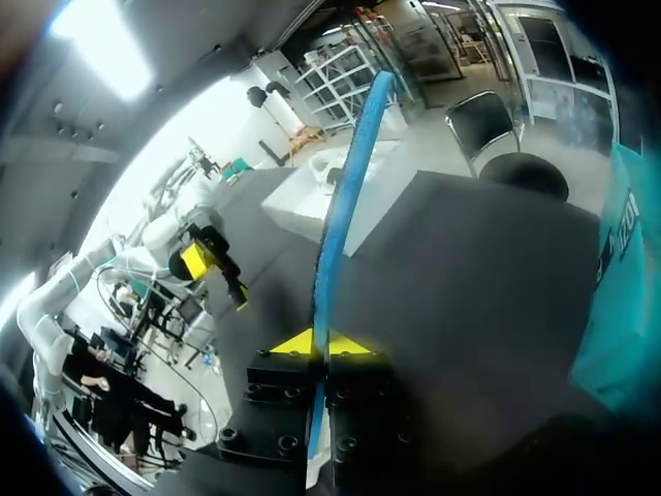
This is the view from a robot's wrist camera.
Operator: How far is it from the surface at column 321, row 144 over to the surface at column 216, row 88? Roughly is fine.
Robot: 267 centimetres
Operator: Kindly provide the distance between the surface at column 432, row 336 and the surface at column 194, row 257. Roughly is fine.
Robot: 32 centimetres
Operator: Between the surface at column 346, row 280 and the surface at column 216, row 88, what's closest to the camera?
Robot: the surface at column 346, row 280
